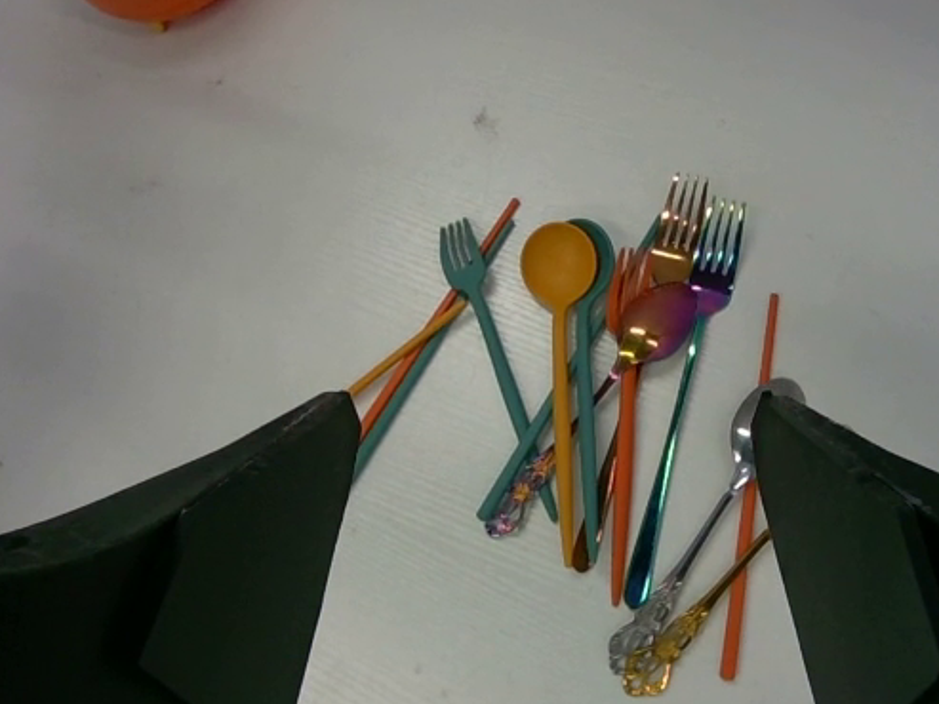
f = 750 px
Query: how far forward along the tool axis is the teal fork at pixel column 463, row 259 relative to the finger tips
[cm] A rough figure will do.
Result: 21
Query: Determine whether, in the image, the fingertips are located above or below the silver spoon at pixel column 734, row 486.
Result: above
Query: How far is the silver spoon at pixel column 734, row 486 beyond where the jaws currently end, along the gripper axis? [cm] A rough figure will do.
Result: 9
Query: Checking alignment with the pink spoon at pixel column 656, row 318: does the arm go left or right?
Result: right
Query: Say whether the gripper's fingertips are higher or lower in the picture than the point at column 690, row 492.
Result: higher
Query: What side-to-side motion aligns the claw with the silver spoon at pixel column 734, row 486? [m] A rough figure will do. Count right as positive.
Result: +0.09
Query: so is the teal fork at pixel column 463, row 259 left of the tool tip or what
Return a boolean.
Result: true
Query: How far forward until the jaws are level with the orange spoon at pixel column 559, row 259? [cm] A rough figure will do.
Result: 20
